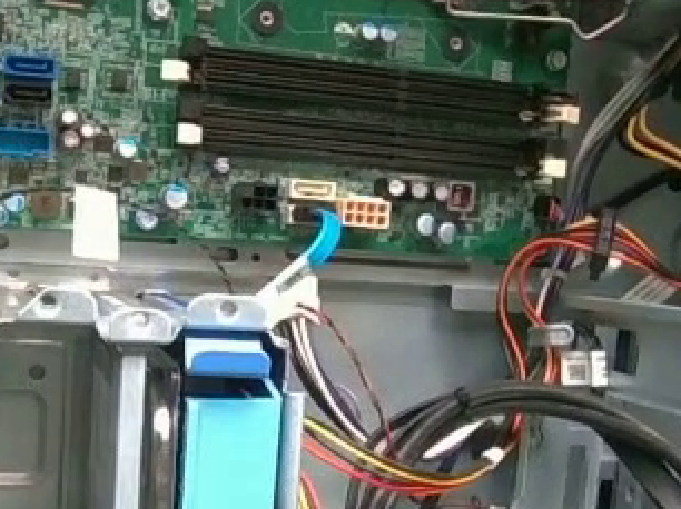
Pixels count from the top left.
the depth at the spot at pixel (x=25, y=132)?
29.4cm.
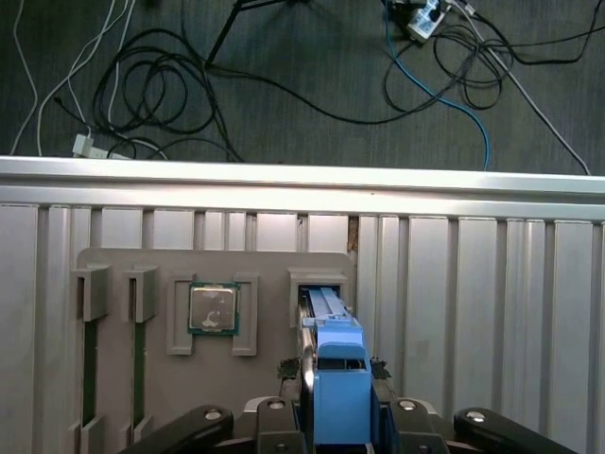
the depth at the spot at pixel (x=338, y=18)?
111.8cm.
